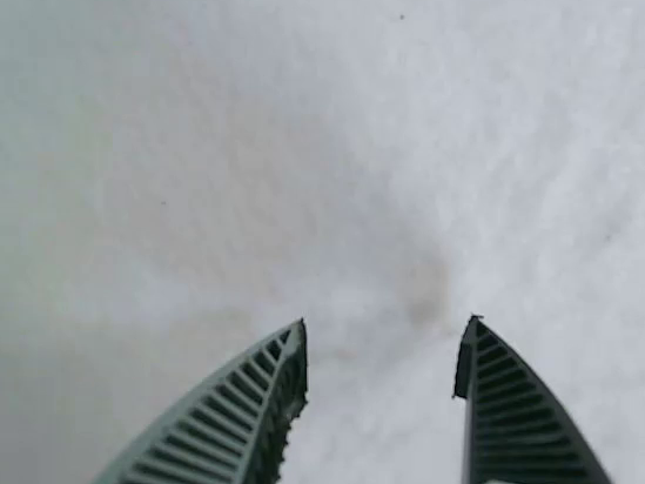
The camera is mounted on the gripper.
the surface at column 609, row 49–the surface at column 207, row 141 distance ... 9.6cm
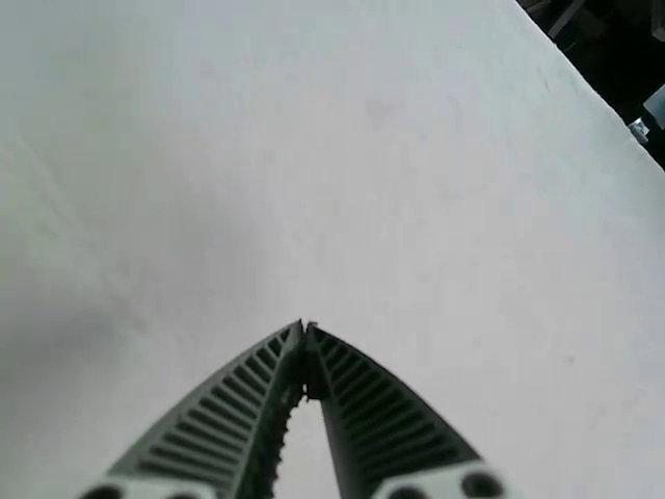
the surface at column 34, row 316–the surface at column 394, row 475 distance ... 12.9cm
